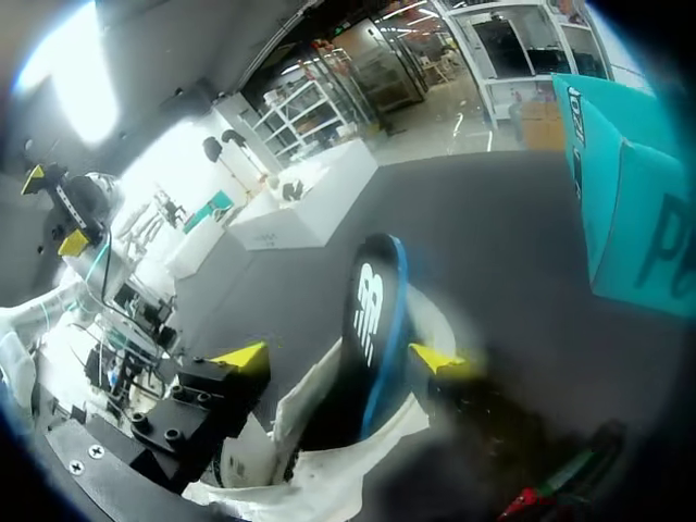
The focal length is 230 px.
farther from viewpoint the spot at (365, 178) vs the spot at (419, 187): spot at (365, 178)
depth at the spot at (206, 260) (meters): 0.99
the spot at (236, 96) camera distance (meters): 3.78
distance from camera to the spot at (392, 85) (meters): 3.62
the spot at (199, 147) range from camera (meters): 3.54
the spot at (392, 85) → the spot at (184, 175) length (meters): 4.52
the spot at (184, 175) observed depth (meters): 3.43
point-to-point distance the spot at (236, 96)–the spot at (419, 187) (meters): 5.53
